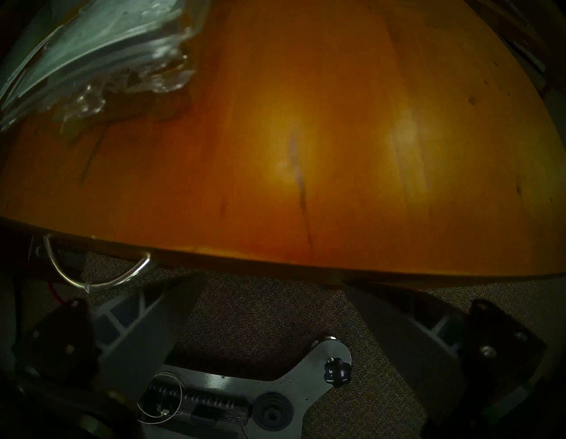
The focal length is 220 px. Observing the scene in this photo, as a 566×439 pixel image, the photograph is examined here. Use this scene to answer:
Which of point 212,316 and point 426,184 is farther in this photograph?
point 212,316

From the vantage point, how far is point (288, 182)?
6.2 cm

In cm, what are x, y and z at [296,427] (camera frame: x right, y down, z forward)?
(4.1, 50.3, 43.4)

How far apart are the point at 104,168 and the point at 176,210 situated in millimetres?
36

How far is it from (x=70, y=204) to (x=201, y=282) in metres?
0.06

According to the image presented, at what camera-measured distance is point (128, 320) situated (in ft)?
0.21

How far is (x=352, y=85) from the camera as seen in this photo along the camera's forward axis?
7.4cm

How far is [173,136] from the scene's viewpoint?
70mm

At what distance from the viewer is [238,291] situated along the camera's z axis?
63.5 centimetres

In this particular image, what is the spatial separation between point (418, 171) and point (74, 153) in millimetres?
124

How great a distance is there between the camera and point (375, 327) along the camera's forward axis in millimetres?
82

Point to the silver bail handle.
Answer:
(88, 286)

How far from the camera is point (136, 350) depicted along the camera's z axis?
0.06 metres

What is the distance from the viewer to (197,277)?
98 millimetres

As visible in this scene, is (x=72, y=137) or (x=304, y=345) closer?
(x=72, y=137)

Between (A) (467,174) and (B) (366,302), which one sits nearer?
(A) (467,174)

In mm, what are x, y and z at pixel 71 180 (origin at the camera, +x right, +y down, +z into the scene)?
(-77, -14, 67)

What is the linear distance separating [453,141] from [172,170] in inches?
3.70
